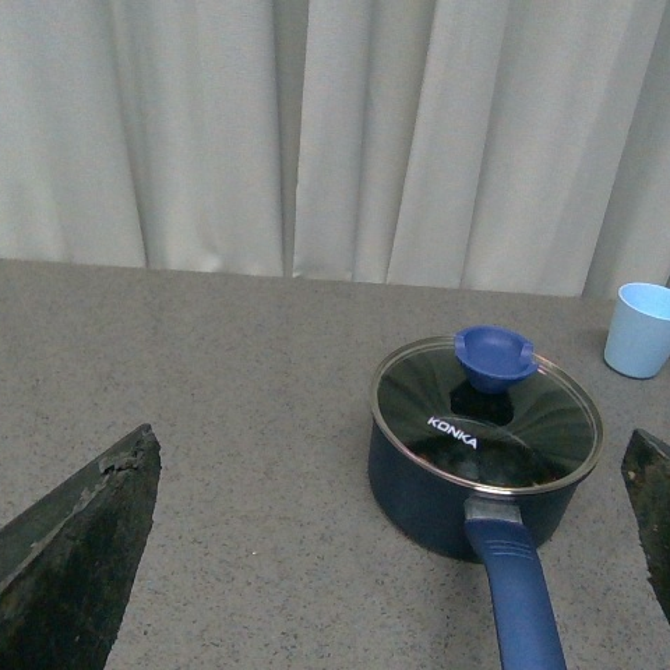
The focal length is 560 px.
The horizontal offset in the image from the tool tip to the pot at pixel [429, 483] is 0.051 m to the right.
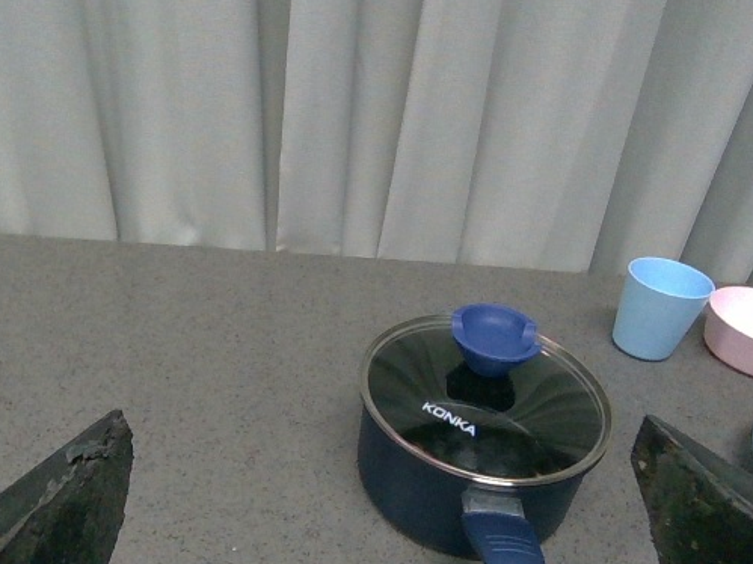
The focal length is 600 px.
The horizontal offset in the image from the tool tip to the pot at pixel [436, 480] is 0.058 m to the right.
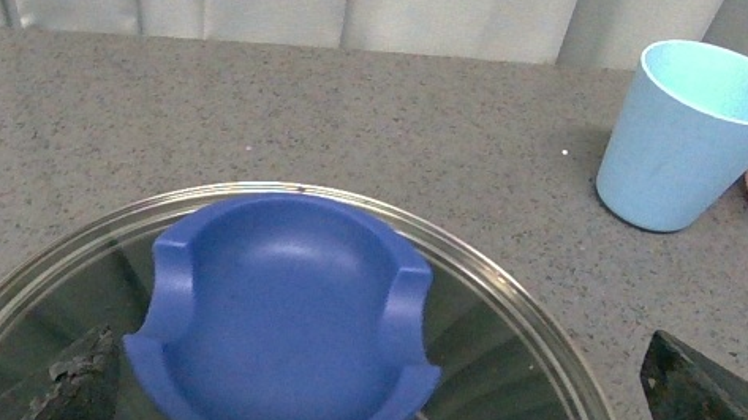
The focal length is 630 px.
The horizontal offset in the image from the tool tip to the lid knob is 0.018 m to the left.
